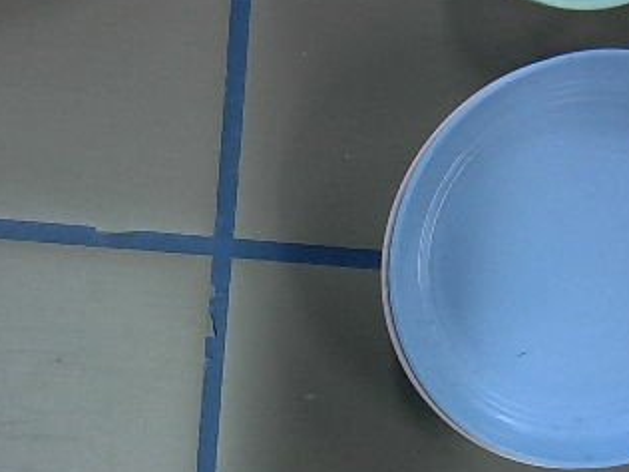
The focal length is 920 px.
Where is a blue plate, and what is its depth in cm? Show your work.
Position in the image: (594, 247)
Endpoints: (594, 50), (594, 467)
Span in the image = 467 - 50 = 417 px
Actual span ~ 20.6 cm
Distance = focal length * actual span / span in the image = 920 * 20.6 / 417 = 45.4 cm
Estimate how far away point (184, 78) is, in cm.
46.1
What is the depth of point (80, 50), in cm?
45.6
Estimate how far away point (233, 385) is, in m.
0.486
